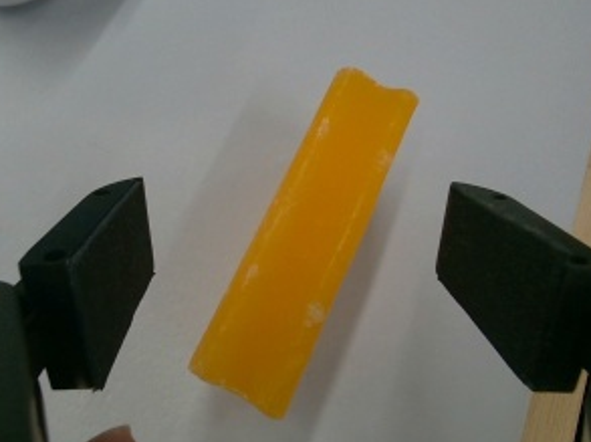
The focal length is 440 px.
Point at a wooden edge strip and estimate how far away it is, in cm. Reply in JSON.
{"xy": [555, 406], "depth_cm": 16.8}
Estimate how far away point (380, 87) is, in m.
0.143
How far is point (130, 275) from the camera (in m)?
0.094
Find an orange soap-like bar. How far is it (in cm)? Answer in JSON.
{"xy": [255, 348], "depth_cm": 11.7}
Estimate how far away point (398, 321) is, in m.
0.178
